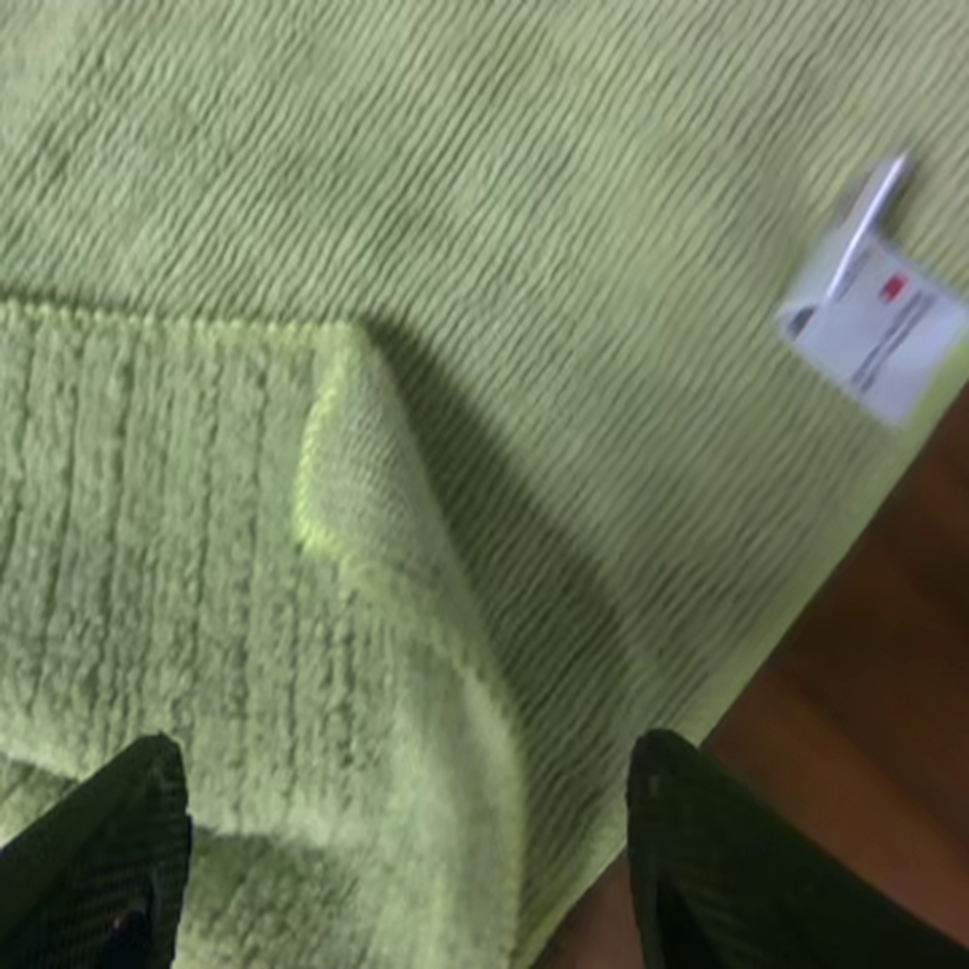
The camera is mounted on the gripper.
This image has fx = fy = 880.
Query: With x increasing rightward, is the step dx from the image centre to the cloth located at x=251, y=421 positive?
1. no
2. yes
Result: 1. no
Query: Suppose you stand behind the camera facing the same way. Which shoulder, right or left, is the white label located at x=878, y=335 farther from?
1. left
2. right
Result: 1. left
